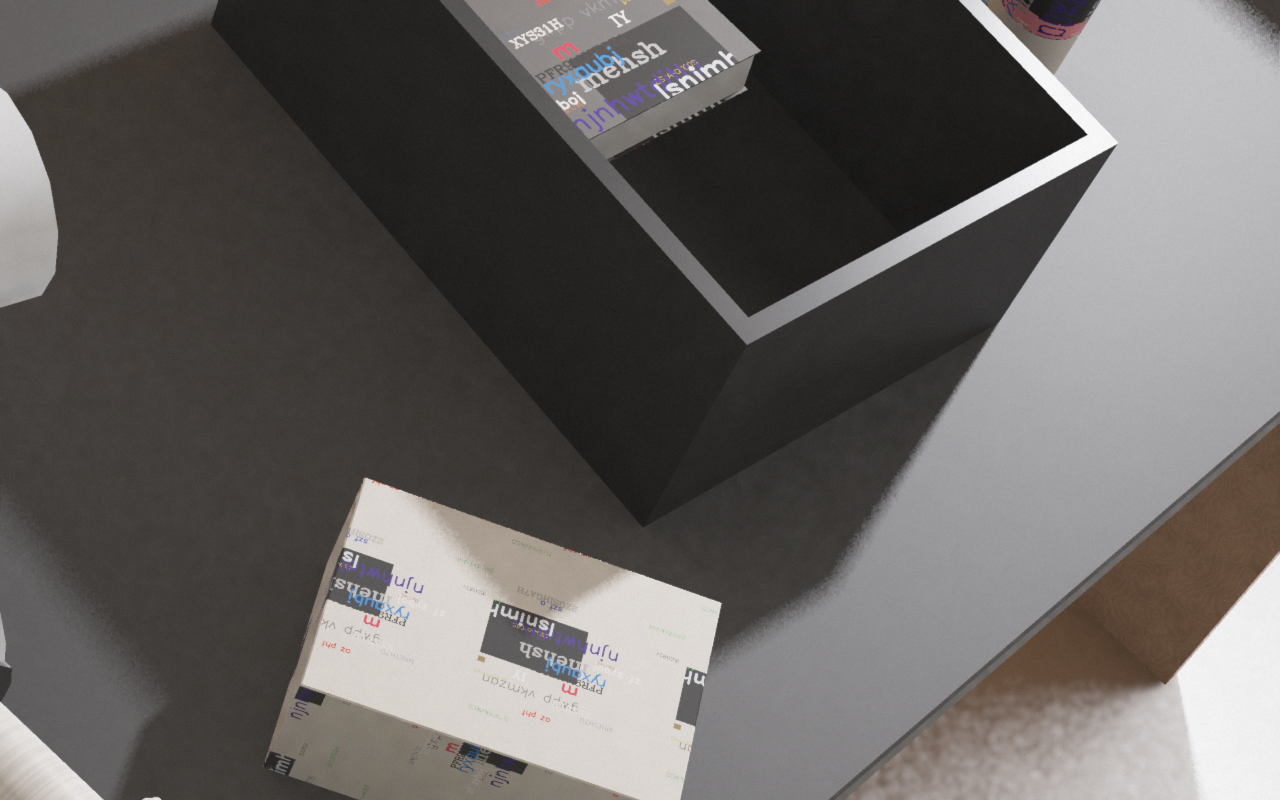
Q: What's the distance from my viewpoint to point 313,772? (in meters)
A: 1.57 m
Q: What's the distance from my viewpoint to the box at 488,666? (in meters)
A: 1.55 m
Q: What's the distance from my viewpoint to point 388,781? (in meters)
A: 1.56 m
Q: What's the distance from my viewpoint to point 634,218? (in meters)
A: 1.64 m
Q: What's the distance from my viewpoint to point 1023,281? (in meters)
A: 1.88 m
Q: What's the distance from my viewpoint to point 253,236? (in meters)
A: 1.77 m
